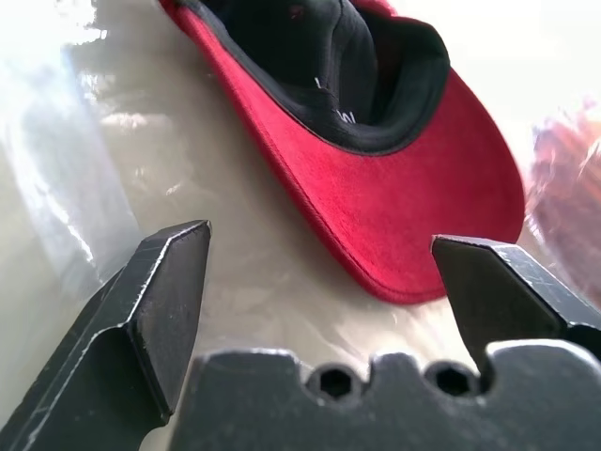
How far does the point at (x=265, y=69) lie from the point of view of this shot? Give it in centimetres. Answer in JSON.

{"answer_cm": 13.3}

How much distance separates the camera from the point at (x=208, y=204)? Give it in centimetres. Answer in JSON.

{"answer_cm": 11.7}

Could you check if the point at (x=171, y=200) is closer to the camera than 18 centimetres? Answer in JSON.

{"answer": true}

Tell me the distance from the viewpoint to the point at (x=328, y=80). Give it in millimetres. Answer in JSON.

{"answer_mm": 138}

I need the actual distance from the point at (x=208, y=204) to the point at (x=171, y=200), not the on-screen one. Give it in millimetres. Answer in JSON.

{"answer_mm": 11}

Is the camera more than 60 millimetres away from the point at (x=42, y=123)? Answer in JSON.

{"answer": true}

